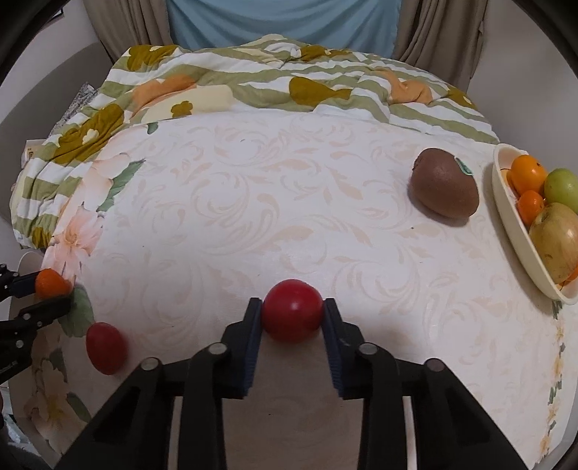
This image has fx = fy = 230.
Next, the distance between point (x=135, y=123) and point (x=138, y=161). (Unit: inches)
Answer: Close to 20.5 in.
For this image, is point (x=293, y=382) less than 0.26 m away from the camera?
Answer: yes
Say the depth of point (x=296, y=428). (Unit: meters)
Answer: 0.091 m.
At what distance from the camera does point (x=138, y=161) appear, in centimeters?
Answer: It's 19.4 cm away.
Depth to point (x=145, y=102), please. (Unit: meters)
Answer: The depth is 0.568 m.
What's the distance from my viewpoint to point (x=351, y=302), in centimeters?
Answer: Somewhere near 12.5 cm.
